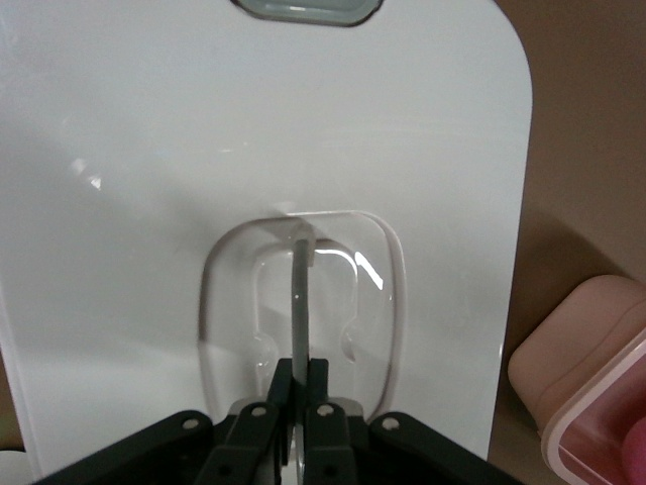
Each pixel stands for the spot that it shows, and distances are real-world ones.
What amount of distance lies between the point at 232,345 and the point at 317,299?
0.144 ft

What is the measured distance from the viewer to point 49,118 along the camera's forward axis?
0.139 meters

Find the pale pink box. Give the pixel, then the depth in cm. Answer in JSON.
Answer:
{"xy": [581, 349], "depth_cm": 41.5}

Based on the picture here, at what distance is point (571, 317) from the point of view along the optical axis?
454 mm

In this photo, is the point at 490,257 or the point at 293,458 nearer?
the point at 293,458

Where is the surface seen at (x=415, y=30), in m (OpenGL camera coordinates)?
(0.038, 0.092, -0.165)

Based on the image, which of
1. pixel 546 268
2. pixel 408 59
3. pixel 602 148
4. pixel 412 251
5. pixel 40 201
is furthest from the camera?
pixel 546 268

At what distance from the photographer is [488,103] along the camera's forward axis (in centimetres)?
18.2

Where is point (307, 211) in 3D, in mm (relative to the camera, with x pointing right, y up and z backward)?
(-8, 16, -174)

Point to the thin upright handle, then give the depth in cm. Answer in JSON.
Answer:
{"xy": [299, 293], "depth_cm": 14.5}

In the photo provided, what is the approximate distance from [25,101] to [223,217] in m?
0.078

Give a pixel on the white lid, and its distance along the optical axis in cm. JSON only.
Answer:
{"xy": [151, 152], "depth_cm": 15.3}

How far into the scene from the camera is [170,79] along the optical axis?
0.481 feet

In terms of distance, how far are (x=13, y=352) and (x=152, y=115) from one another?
11.1 cm

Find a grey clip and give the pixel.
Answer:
(303, 9)

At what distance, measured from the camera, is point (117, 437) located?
0.579ft

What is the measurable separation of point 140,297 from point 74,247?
3.2cm

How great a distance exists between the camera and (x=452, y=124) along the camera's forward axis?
183 mm

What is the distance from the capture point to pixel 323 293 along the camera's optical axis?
7.18 inches

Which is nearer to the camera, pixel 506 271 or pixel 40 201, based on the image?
pixel 40 201

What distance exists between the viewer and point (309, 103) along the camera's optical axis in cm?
16.5
